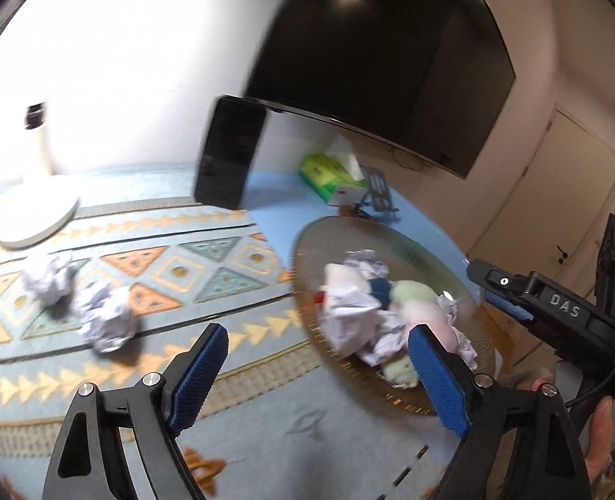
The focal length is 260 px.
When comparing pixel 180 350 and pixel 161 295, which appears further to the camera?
pixel 161 295

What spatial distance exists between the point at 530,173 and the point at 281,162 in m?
2.186

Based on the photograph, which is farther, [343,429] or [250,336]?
[250,336]

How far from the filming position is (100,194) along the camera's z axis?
0.920 ft

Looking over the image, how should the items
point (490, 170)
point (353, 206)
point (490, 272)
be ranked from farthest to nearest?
point (490, 170) → point (353, 206) → point (490, 272)

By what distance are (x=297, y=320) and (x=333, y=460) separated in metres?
0.144

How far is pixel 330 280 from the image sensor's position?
268mm

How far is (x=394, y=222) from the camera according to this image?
0.503 metres

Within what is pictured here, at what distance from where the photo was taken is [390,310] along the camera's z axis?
243 millimetres

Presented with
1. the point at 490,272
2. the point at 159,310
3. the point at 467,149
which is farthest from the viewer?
the point at 467,149

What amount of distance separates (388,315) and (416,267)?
0.144m

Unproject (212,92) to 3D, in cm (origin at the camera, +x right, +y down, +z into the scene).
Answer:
(-15.9, -26.1, 34.8)

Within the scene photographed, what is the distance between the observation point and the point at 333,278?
26.7 cm

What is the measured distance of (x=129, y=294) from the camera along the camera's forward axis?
0.666ft

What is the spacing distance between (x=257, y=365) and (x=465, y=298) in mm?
279

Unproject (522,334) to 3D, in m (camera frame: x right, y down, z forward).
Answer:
(1.975, 0.766, 1.658)

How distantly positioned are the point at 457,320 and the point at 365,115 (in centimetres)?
37.4

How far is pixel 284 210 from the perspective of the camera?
424 millimetres

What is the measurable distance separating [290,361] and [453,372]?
0.173 meters

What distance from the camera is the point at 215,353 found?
3.68 inches

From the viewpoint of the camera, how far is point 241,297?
25.8 centimetres

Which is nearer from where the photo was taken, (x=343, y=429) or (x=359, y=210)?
(x=343, y=429)

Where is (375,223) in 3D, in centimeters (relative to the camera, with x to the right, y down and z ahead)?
(9.2, -3.6, 34.1)
